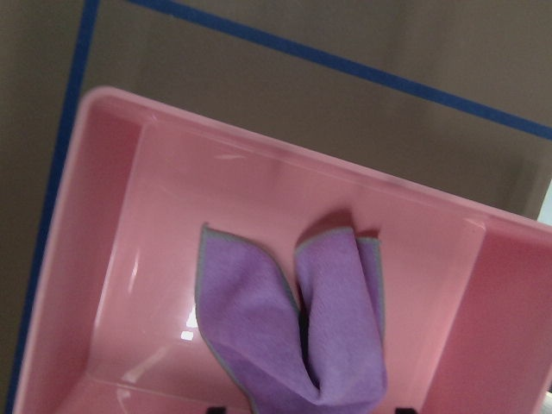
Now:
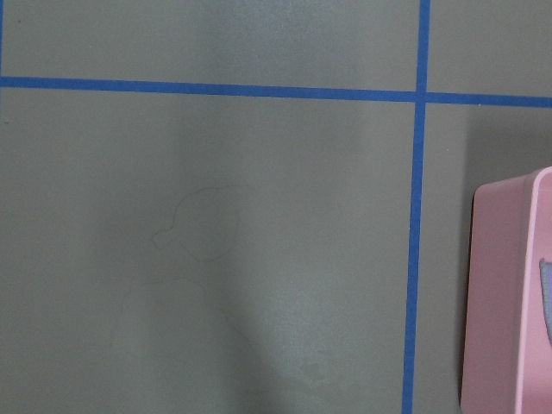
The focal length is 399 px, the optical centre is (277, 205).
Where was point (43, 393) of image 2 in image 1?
out of view
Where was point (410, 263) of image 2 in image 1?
[47, 193]
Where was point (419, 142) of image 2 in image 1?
[85, 46]
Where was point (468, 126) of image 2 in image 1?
[152, 42]
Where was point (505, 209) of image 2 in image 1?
[106, 143]
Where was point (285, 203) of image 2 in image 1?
out of view
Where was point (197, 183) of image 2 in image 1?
out of view
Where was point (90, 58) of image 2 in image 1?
out of view
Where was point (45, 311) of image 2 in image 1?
out of view
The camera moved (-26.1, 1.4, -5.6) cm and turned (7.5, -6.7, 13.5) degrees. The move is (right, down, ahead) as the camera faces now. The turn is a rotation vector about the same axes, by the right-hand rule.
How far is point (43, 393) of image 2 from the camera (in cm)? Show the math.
Match in image 1: out of view, so can't triangulate
Depth by eye ≈ 38.0 cm
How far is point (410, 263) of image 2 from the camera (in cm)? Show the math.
Match in image 1: (47, 193)
Lens distortion: small
Without the rotation = (47, 193) rotated by (-7.5, 6.7, -13.5) degrees = (112, 291)
Shift in x = 112 − 410 = -298 px
Pixels from centre = 112 − 277 = -165 px
Depth = (focal length × move right − pixels from centre × move ahead) / shift = (399 × (-26.1) − (-165) × (-5.6)) / (-298) = (-10413.9 − 924) / (-298) = -11337.9 / (-298) = 38.0 cm
